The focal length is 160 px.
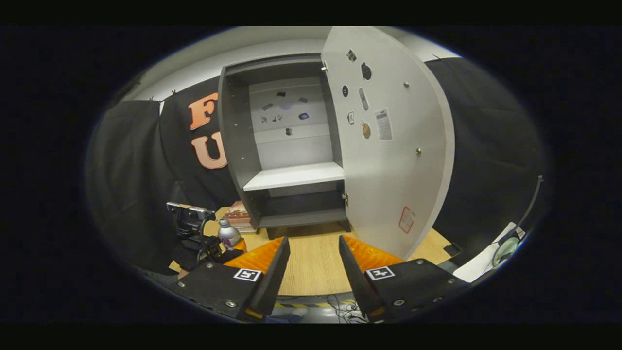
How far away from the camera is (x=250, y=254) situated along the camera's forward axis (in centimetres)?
10.3

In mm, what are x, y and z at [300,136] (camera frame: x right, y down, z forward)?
(-63, -265, 826)

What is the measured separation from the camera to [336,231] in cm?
69.6

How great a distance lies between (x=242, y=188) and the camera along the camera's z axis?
55.2 centimetres

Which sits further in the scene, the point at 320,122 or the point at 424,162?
the point at 320,122

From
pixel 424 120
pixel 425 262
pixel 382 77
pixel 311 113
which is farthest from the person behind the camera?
pixel 311 113

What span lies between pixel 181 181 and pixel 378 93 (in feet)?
4.404

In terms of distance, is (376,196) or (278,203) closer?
(376,196)

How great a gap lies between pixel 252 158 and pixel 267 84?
484 millimetres

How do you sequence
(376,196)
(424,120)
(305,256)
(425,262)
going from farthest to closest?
(305,256), (376,196), (424,120), (425,262)

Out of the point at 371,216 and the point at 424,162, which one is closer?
the point at 424,162

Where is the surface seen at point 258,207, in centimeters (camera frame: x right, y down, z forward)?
(-25.7, 15.6, 70.5)

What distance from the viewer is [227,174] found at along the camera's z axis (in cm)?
102.4

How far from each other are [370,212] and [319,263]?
1.075 ft

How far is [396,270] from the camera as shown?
66mm

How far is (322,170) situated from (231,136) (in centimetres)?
40.8

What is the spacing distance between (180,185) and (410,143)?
1.380 meters

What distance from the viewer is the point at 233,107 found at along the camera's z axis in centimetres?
49.4

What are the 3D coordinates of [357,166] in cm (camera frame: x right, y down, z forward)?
(12.0, -3.7, 39.4)

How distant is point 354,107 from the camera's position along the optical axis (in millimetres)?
307

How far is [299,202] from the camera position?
0.856 metres

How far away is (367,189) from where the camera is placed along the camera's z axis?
1.150 feet

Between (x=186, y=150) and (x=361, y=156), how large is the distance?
47.17 inches
